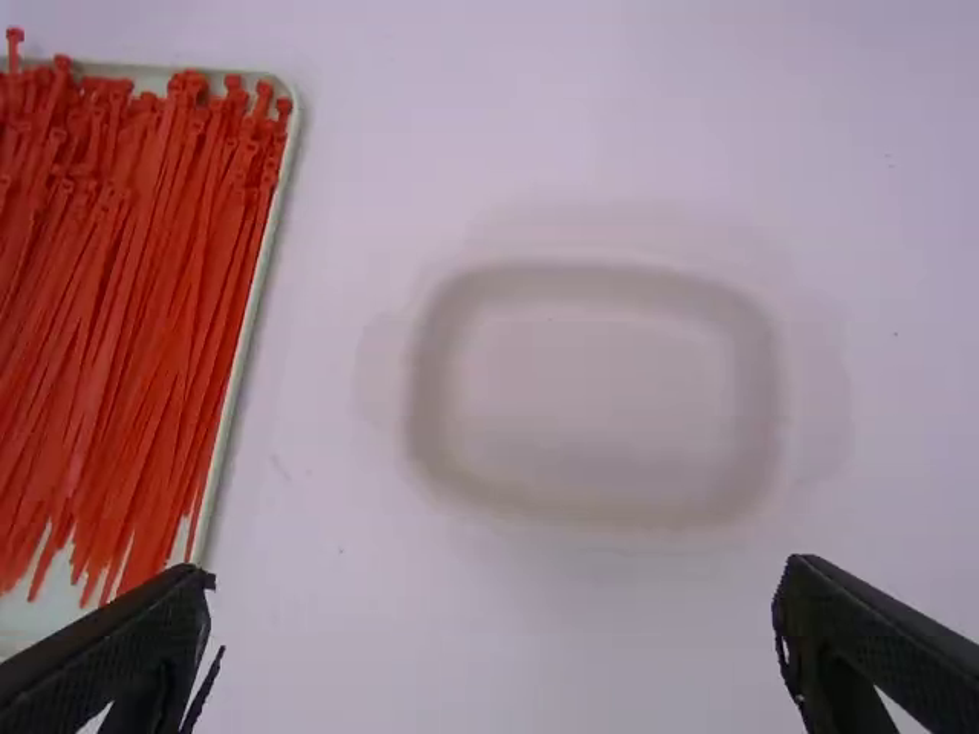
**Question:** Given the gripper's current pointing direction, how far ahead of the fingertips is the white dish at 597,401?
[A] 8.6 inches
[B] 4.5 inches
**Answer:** [A]

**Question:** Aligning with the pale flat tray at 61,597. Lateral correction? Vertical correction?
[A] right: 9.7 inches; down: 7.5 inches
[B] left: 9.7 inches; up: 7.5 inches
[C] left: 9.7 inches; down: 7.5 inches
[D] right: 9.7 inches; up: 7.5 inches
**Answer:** [C]

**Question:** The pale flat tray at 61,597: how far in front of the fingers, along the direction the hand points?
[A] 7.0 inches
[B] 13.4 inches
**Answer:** [A]

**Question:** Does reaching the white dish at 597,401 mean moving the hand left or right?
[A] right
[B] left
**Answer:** [A]

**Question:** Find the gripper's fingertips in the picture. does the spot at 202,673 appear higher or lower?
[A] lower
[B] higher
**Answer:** [A]

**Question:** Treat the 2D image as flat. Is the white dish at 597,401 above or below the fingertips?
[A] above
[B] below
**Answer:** [A]

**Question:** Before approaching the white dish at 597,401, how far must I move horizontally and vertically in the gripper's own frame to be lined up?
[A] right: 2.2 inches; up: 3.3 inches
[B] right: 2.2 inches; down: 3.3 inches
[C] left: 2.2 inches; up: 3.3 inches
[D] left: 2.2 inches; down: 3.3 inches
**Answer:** [B]

